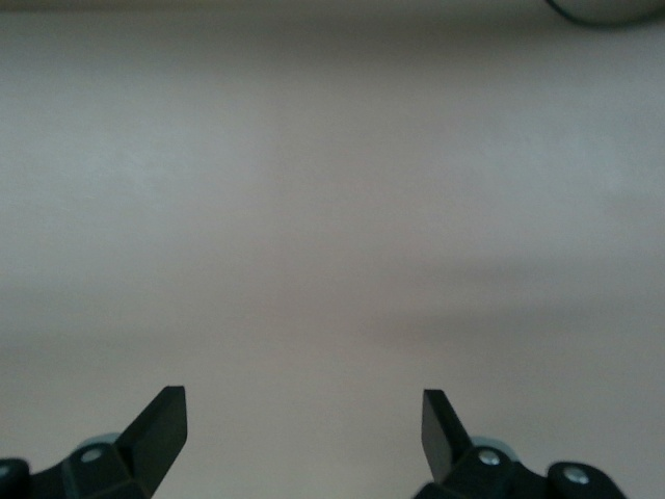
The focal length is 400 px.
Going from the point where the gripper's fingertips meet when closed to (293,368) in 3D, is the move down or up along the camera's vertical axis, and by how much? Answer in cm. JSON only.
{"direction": "down", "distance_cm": 11.3}

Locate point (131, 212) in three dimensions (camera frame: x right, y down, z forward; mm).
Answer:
(-283, -54, 556)

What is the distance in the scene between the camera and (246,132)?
1.797ft

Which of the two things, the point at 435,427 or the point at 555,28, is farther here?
the point at 555,28

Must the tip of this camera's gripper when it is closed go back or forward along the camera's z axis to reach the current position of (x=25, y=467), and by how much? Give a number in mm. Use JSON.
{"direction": "back", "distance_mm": 57}

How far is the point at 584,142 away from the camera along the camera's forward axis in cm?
56.2

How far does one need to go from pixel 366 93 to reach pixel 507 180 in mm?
233

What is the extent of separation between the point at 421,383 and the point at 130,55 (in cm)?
61.3

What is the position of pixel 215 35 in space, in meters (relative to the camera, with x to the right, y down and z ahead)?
(-0.160, -0.287, 0.532)

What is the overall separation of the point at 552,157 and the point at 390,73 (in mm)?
257

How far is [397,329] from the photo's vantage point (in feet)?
1.929

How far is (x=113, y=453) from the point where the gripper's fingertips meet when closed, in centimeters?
7.6

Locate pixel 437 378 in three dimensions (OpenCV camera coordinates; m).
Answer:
(0.154, 0.191, 0.599)

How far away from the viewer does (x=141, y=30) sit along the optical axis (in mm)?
529

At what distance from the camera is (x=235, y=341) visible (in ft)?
1.911

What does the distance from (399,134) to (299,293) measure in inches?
10.34

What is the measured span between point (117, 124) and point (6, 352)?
365 mm

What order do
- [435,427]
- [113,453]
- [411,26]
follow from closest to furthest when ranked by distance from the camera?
[113,453]
[435,427]
[411,26]

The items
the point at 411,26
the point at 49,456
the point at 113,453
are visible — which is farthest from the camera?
the point at 49,456

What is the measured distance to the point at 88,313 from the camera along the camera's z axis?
0.571m

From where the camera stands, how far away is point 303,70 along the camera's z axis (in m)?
0.540

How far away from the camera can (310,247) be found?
0.569m

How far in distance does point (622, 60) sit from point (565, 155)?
0.146 meters

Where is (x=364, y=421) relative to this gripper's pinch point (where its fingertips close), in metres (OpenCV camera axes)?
(0.054, 0.197, 0.440)

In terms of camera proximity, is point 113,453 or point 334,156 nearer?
point 113,453

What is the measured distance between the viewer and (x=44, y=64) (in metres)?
0.530

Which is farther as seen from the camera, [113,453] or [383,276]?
[383,276]
